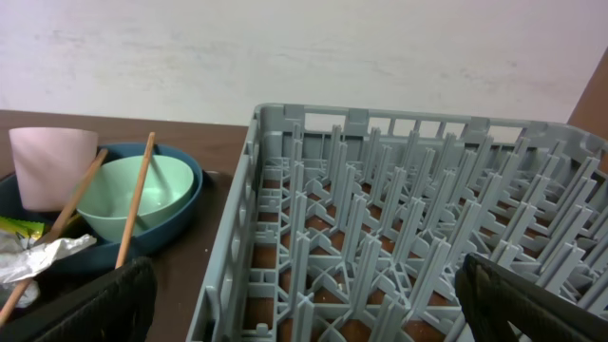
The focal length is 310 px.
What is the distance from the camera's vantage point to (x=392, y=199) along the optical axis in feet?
1.130

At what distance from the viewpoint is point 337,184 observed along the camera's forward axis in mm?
388

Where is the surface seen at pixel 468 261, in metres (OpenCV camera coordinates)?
(0.050, 0.027, 0.091)

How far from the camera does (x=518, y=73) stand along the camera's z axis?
0.573m

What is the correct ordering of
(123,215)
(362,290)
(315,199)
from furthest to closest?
(315,199) → (123,215) → (362,290)

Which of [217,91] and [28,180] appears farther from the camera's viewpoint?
[217,91]

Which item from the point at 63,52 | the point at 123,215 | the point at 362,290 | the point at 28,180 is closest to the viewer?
the point at 362,290

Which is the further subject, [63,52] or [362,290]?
[63,52]

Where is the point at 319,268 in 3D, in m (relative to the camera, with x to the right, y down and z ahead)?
(0.018, 0.095, 0.296)

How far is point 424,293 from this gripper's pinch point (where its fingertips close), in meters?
0.209

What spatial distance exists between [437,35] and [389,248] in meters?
0.404

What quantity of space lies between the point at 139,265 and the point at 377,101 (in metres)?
0.566

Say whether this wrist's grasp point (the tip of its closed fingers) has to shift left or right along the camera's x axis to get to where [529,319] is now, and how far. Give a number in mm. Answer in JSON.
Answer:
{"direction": "right", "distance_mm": 50}

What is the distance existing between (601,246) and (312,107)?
37.1 centimetres

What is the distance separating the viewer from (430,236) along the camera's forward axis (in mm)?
353

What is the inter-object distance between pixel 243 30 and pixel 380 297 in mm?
467

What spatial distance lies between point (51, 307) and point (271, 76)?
1.783 ft

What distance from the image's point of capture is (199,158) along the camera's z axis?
49.1 cm

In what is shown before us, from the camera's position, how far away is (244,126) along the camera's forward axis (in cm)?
60.9

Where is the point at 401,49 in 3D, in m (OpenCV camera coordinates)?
(0.179, -0.214, 0.549)

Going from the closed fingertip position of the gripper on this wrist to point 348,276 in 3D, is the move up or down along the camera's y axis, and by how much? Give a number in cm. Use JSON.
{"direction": "down", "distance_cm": 6.8}

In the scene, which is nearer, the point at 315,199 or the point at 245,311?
the point at 245,311

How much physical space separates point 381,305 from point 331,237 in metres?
0.110

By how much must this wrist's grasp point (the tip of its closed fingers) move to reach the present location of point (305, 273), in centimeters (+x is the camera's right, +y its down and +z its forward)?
(0.4, 4.6, 14.6)

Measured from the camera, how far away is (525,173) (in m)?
0.481

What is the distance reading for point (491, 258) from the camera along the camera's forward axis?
0.998 ft

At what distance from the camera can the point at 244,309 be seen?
26.0cm
